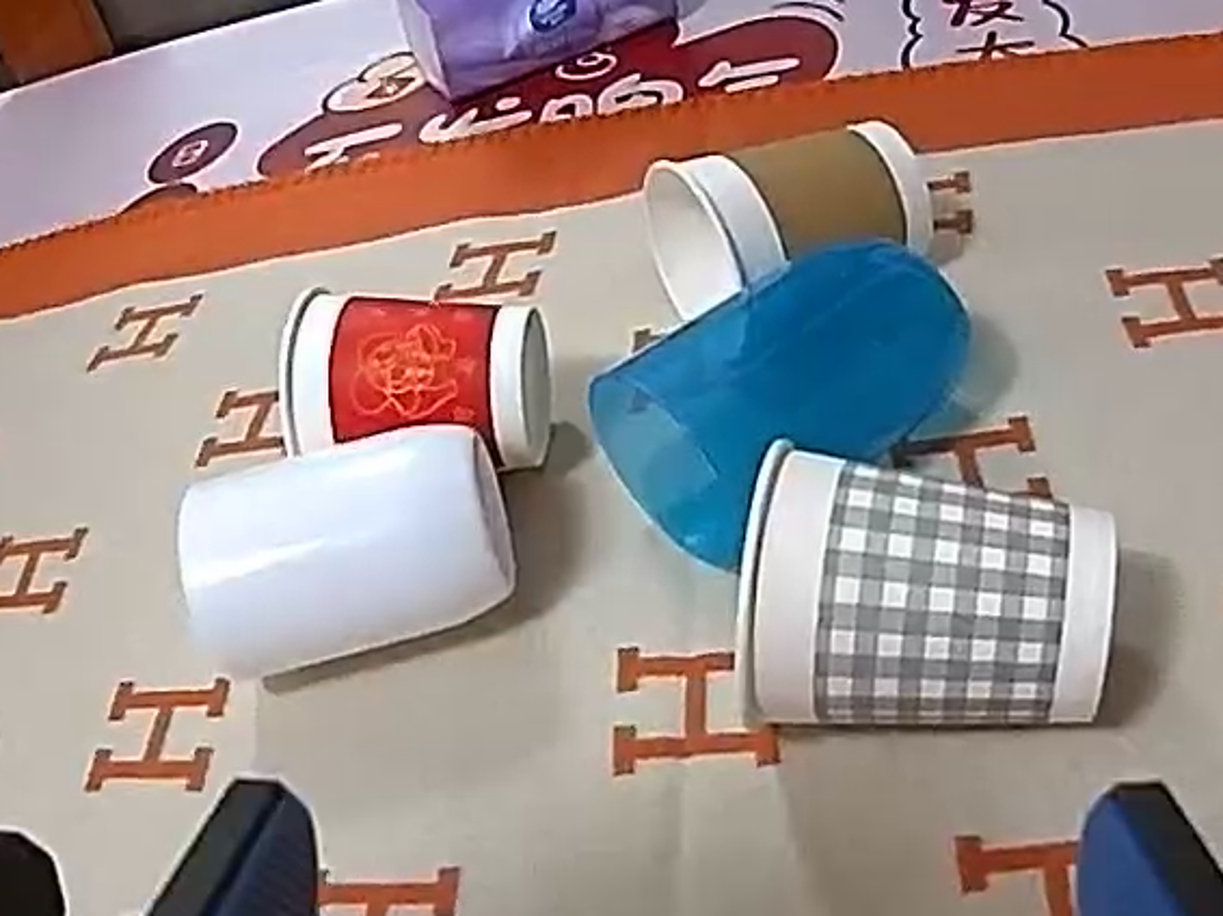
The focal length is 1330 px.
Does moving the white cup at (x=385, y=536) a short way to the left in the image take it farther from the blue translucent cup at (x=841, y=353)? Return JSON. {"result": "yes"}
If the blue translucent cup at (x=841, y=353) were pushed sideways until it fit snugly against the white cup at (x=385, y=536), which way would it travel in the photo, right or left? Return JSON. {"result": "left"}
